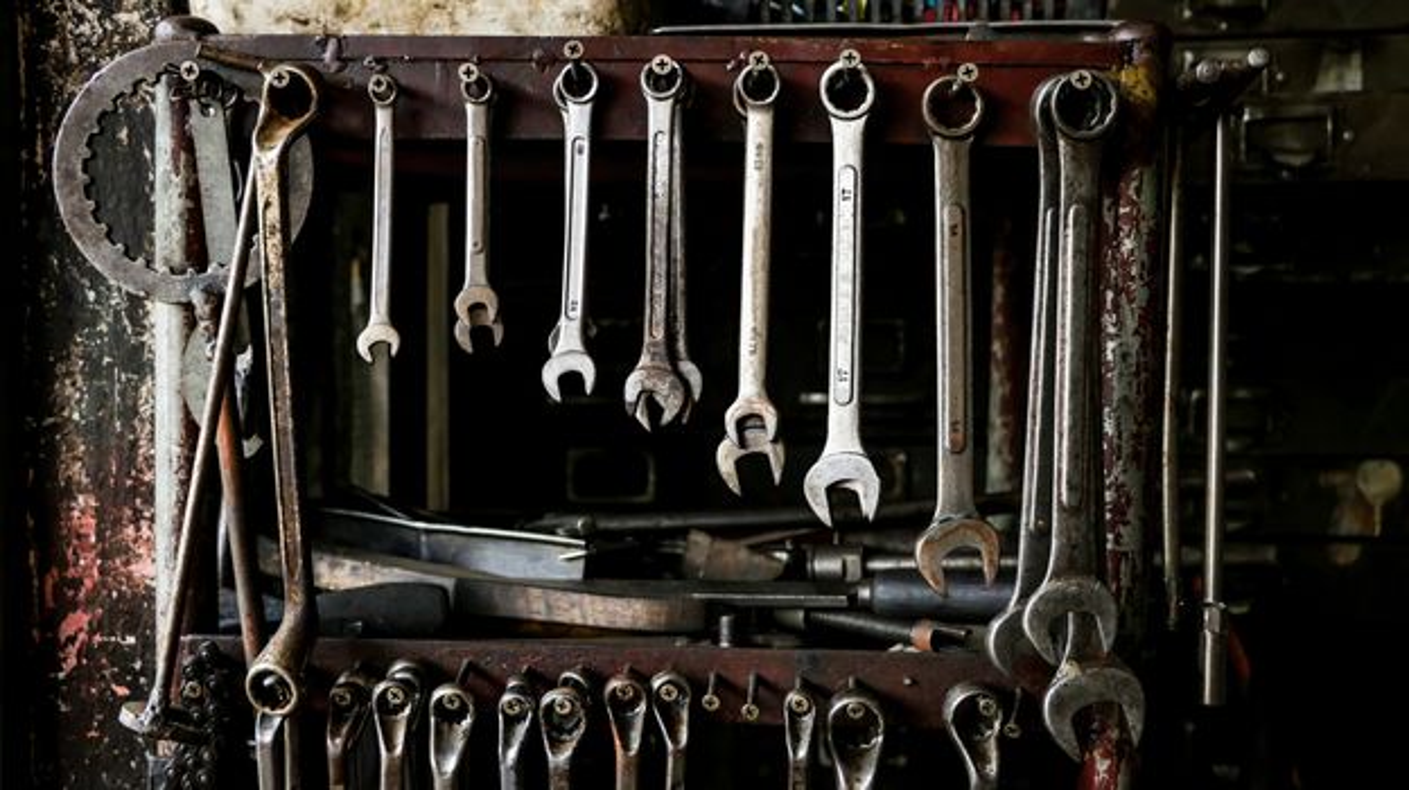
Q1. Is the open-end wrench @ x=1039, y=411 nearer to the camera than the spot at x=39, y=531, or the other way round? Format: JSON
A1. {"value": "open-end wrench @ x=1039, y=411"}

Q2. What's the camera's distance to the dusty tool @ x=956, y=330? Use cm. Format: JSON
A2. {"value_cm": 84.3}

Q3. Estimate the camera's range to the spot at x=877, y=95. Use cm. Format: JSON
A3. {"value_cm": 85.2}

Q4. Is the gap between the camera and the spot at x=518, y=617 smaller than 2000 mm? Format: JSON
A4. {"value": true}

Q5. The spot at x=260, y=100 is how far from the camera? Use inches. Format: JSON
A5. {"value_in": 33.6}

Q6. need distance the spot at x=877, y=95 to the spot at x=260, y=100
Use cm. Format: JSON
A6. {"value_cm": 28.1}

